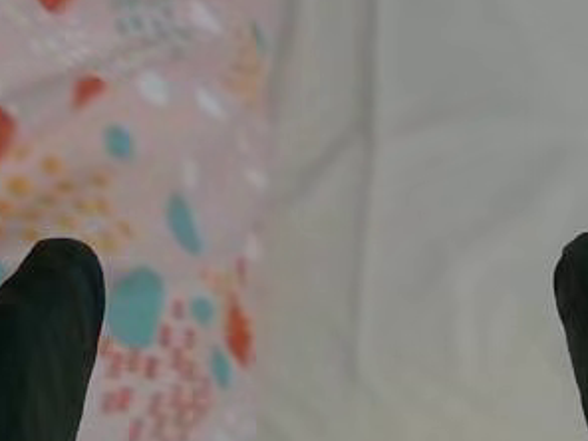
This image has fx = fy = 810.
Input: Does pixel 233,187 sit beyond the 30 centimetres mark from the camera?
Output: Yes.
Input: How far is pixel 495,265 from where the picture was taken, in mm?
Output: 597 millimetres.
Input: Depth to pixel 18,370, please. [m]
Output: 0.08 metres.
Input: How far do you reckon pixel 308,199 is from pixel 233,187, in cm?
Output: 18 centimetres.
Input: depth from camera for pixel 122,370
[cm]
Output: 28 centimetres.
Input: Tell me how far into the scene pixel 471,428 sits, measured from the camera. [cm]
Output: 52 centimetres.
